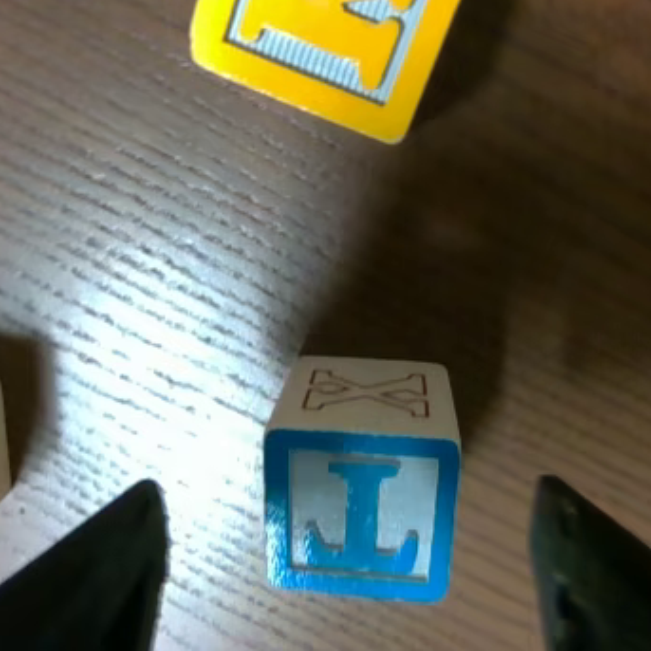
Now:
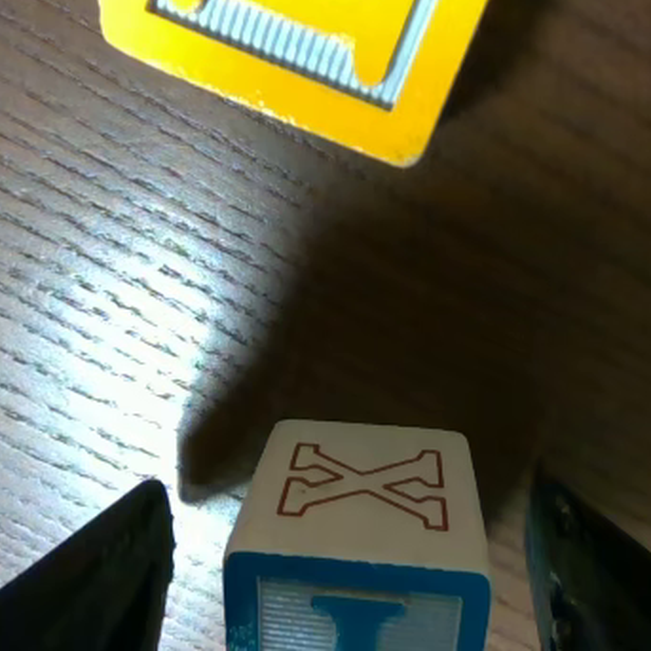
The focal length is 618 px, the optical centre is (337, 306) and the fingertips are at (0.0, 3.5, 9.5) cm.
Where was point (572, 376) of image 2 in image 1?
[528, 318]
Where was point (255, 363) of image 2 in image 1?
[280, 311]
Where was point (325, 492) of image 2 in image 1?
[337, 397]
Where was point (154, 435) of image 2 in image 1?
[198, 372]
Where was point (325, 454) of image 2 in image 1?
[336, 376]
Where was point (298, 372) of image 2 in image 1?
[316, 318]
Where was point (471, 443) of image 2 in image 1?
[449, 370]
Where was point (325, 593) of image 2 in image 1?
[338, 460]
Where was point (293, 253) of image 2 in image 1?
[310, 222]
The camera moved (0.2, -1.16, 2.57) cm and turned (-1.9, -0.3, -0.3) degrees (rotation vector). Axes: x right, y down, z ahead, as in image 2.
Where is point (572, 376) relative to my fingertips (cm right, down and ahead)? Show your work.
Same point in image 1: (528, 318)
Lens distortion: small
Corrected for the turn = (528, 318) rotated by (1.9, 0.3, 0.3) degrees = (532, 299)
Disparity in y = 299 - 376 = -77 px
Pixels from centre = 299 - 306 = -7 px
Depth = (focal length * move down - pixels from centre * move ahead) / disparity = (618 * (-1.16) - (-7) * 2.57) / (-77) = (-716.88 - (-17.99)) / (-77) = -698.89 / (-77) = 9.1 cm
Right of the camera = (x - centre x) * depth / focal length = (572 - 337) * 9.1 / 618 = 3.5 cm
Down from the camera = (y - centre y) * depth / focal length = (376 - 306) * 9.1 / 618 = 1.0 cm
Offset = (right, down, depth) - fingertips = (3.5, 1.0, 9.1) - (0.0, 3.5, 9.5) = (3.5, -2.5, -0.4) cm
Between the fingers? no
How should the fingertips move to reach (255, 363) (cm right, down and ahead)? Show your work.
Same point in image 1: (280, 311)
Lens distortion: small
Corrected for the turn = (280, 311) rotated by (1.9, 0.3, 0.3) degrees = (283, 290)
Disparity in y = 290 - 363 = -73 px
Pixels from centre = 290 - 306 = -16 px
Depth = (focal length * move down - pixels from centre * move ahead) / disparity = (618 * (-1.16) - (-16) * 2.57) / (-73) = (-716.88 - (-41.12)) / (-73) = -675.76 / (-73) = 9.3 cm
Right of the camera = (x - centre x) * depth / focal length = (255 - 337) * 9.3 / 618 = -1.2 cm
Down from the camera = (y - centre y) * depth / focal length = (363 - 306) * 9.3 / 618 = 0.9 cm
Offset = (right, down, depth) - fingertips = (-1.2, 0.9, 9.3) - (0.0, 3.5, 9.5) = (-1.2, -2.6, -0.2) cm
Between the fingers? no
